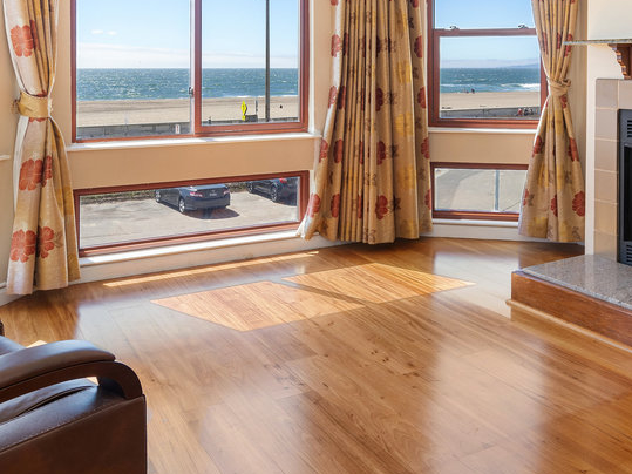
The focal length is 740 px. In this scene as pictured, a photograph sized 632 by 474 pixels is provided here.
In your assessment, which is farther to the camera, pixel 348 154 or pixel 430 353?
pixel 348 154

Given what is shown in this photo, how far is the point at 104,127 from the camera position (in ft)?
15.4

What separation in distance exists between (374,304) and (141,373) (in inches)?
53.6

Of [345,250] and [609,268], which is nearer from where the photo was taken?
[609,268]

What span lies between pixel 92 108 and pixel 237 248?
1315mm

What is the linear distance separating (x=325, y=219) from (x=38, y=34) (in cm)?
223

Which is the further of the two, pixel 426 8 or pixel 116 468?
pixel 426 8

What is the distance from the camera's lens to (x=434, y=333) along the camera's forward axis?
142 inches

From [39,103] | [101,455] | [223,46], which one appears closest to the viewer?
[101,455]

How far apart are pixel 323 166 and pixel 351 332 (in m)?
1.78

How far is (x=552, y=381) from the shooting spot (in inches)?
118

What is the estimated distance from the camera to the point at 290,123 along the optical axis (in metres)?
5.30

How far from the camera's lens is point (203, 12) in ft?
16.1

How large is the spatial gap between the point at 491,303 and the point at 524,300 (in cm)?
21

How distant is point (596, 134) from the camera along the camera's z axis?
4059 mm

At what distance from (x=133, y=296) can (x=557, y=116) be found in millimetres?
3040

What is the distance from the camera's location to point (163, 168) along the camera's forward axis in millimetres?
4720

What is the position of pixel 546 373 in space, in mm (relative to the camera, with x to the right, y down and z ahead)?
(979, 574, 3078)

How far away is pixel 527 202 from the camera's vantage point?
5.20 meters

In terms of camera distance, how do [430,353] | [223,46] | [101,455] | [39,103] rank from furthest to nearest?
1. [223,46]
2. [39,103]
3. [430,353]
4. [101,455]

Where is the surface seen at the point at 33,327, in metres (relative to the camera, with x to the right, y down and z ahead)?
(-1.40, 0.45, 3.85)

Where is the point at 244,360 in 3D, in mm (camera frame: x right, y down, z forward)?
(-309, 544, 3352)

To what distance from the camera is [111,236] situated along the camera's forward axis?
4960 mm
